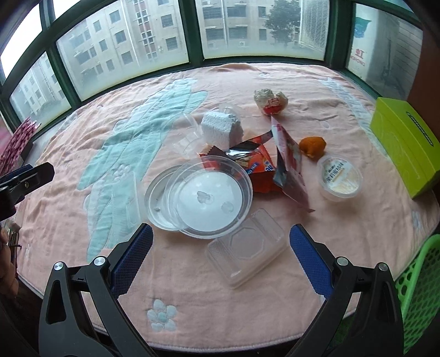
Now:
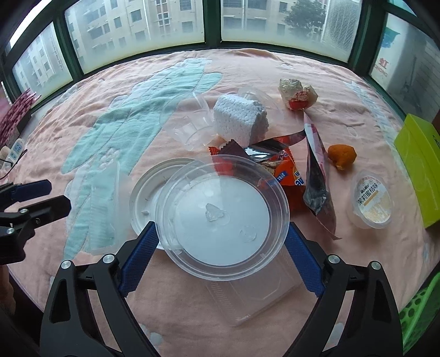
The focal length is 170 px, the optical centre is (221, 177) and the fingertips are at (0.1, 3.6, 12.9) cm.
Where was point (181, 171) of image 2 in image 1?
[177, 172]
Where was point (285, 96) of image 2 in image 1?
[260, 104]
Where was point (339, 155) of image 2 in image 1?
[308, 146]
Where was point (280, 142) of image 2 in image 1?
[253, 142]
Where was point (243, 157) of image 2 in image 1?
[220, 156]
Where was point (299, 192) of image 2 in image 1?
[271, 177]
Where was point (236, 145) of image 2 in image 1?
[217, 149]
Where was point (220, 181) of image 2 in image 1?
[205, 175]
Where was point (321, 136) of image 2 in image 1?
[292, 133]
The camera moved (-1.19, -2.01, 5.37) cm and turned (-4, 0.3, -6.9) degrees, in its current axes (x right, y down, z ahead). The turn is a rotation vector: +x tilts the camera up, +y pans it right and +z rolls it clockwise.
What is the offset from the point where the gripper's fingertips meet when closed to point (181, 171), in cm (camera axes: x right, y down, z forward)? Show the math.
Same point in image 1: (177, 172)
Lens distortion: small
Corrected for the turn = (177, 172) rotated by (4, -0.3, 6.9) degrees = (177, 155)
Parallax in y = 155 - 171 = -16 px
Pixels from centre = 155 - 177 = -22 px
Depth = (focal length * move down - pixels from centre * move ahead) / parallax = (170 * (-2.01) - (-22) * 5.37) / (-16) = (-341.7 - (-118.14)) / (-16) = -223.56 / (-16) = 14.0 cm
Right of the camera = (x - centre x) * depth / focal length = (181 - 221) * 14.0 / 170 = -3.3 cm
Down from the camera = (y - centre y) * depth / focal length = (171 - 177) * 14.0 / 170 = -0.5 cm
Offset = (right, down, depth) - fingertips = (-3.3, -0.5, 14.0) - (0.1, 3.6, 12.9) = (-3.4, -4.1, 1.1) cm
Would closing now pinch that exact spot? no
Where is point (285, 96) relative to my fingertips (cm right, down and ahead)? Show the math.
Same point in image 1: (260, 104)
Lens distortion: too large to triangulate
Estimated depth ≈ 23.1 cm
Right of the camera ≈ 10.1 cm
Down from the camera ≈ -12.8 cm
Offset = (right, down, depth) - fingertips = (10.1, -12.8, 23.1) - (0.1, 3.6, 12.9) = (10.0, -16.4, 10.2) cm
Would closing now pinch that exact spot? no
